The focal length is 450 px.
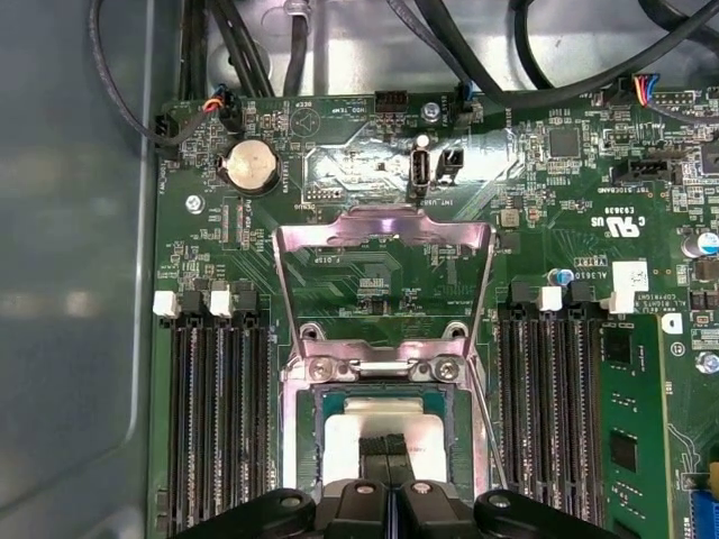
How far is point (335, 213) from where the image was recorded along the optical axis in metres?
0.17

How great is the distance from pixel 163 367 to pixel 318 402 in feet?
0.20

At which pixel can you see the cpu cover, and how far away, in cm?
(381, 231), 17.3 cm

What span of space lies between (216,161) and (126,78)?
4.3cm

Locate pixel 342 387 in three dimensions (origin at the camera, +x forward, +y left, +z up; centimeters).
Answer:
(16.4, 0.6, -4.2)

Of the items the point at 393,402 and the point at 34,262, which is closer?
the point at 34,262

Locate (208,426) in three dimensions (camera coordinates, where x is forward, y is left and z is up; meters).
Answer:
(0.167, 0.056, -0.057)

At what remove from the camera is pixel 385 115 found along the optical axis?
0.586 feet

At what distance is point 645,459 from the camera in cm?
13.7

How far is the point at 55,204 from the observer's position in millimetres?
126

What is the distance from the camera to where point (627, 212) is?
0.17 m

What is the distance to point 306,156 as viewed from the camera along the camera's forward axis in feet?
0.58

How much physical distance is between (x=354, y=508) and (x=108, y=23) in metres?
0.17

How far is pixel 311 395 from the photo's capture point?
166 millimetres

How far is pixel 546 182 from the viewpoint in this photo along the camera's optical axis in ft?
0.57

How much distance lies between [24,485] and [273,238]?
104 mm

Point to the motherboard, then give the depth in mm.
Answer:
(372, 157), 177 mm

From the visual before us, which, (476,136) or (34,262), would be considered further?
(476,136)
